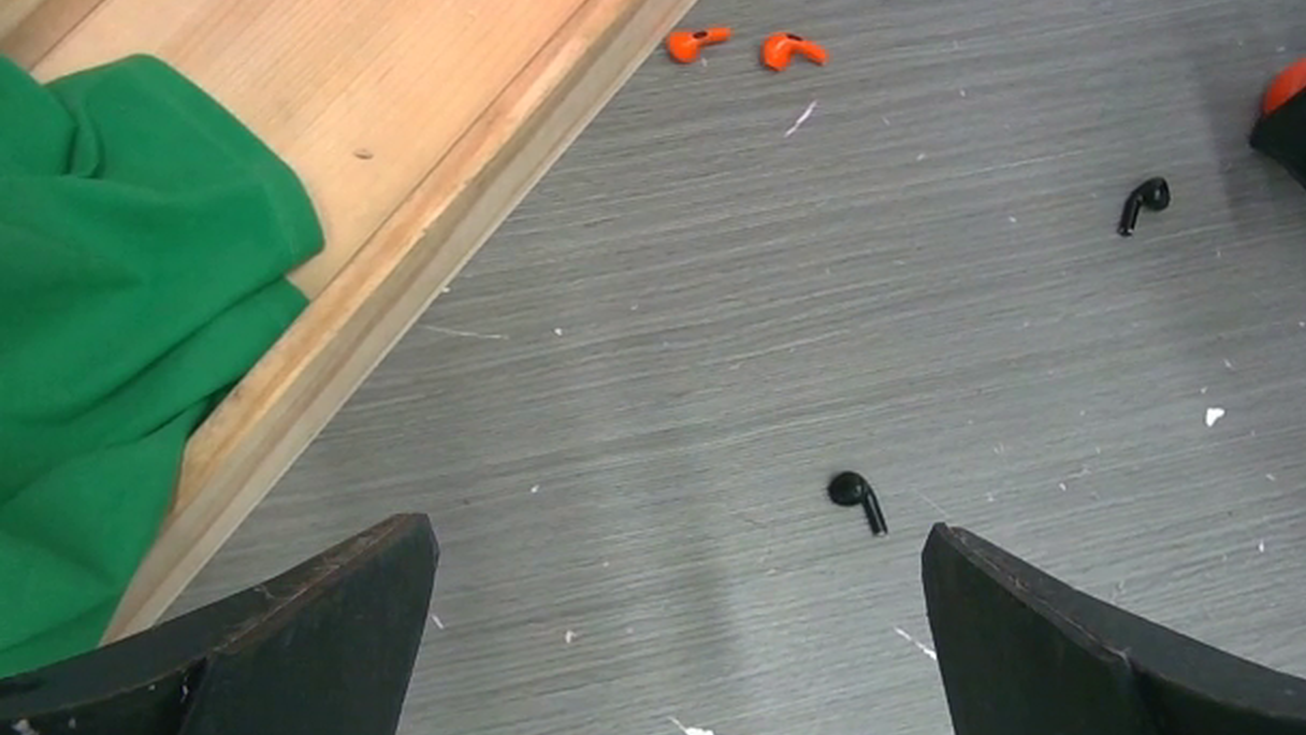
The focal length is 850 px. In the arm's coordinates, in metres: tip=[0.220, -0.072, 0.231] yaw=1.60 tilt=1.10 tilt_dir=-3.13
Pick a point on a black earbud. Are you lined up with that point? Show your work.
Black earbud: at (1152, 194)
Spot straight below the gripper: (659, 590)
Offset right in the picture ≈ 0.232 m
Offset up in the picture ≈ 0.188 m
Picture right, in the arm's axes = (cos(yaw), sin(yaw)) = (cos(1.60), sin(1.60)) = (-0.029, 1.000)
Picture up, in the arm's axes = (-sin(yaw), cos(yaw)) = (-1.000, -0.029)
Move = offset right × picture right + offset up × picture up = 0.232 × (-0.029, 1.000) + 0.188 × (-1.000, -0.029) = (-0.195, 0.227) m
Goal = tip + move = (0.220, -0.072) + (-0.195, 0.227) = (0.025, 0.155) m
Length of the move = √((-0.195)² + 0.227²) = 0.299 m
Lined up (within 0.02 m)? 0.299 ≥ 0.02, so no
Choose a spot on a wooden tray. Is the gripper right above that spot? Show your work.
Wooden tray: at (422, 82)
Spot straight below the gripper: (659, 590)
Offset right in the picture ≈ -0.119 m
Offset up in the picture ≈ 0.237 m
Picture right, in the arm's axes = (cos(yaw), sin(yaw)) = (cos(1.60), sin(1.60)) = (-0.029, 1.000)
Picture up, in the arm's axes = (-sin(yaw), cos(yaw)) = (-1.000, -0.029)
Move = offset right × picture right + offset up × picture up = -0.119 × (-0.029, 1.000) + 0.237 × (-1.000, -0.029) = (-0.234, -0.126) m
Goal = tip + move = (0.220, -0.072) + (-0.234, -0.126) = (-0.014, -0.198) m
Length of the move = √((-0.234)² + (-0.126)²) = 0.266 m
Lined up (within 0.02 m)? 0.266 ≥ 0.02, so no
